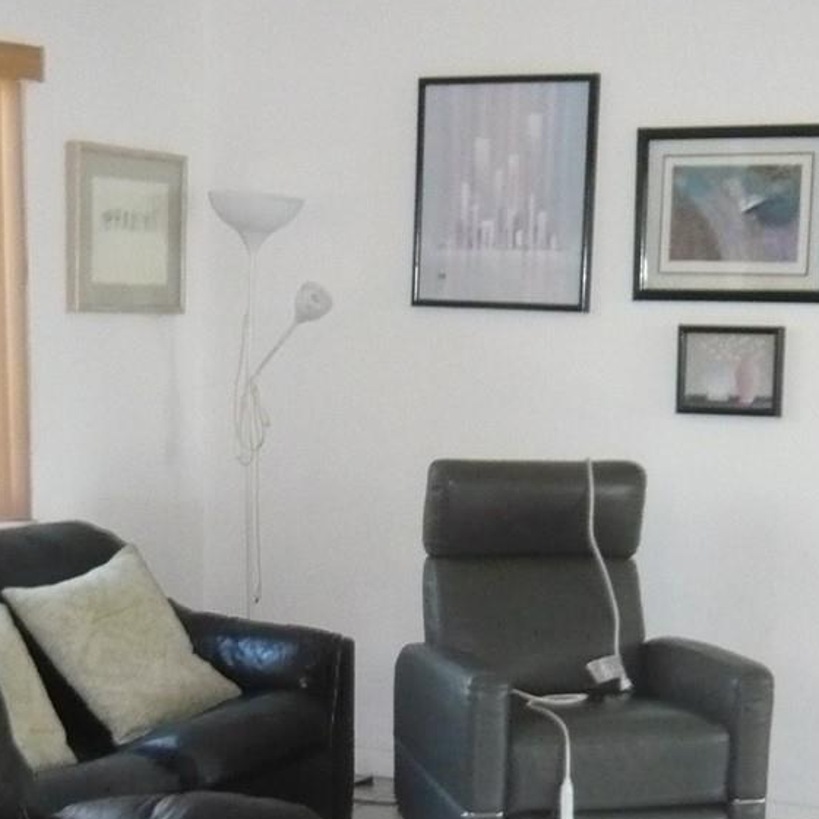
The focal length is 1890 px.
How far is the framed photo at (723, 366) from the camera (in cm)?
518.2
